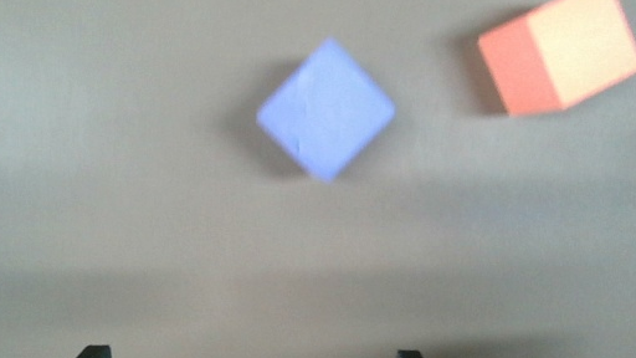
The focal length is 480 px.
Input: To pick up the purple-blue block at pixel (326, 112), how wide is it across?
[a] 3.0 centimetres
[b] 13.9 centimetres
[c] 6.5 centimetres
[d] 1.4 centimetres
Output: [c]
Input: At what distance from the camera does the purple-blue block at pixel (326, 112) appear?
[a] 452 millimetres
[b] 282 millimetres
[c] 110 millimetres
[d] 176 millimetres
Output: [b]
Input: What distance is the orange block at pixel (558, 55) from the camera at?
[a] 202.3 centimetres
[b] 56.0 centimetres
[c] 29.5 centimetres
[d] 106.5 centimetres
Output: [c]
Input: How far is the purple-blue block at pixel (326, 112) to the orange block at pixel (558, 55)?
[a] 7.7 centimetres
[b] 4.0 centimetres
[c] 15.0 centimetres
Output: [c]
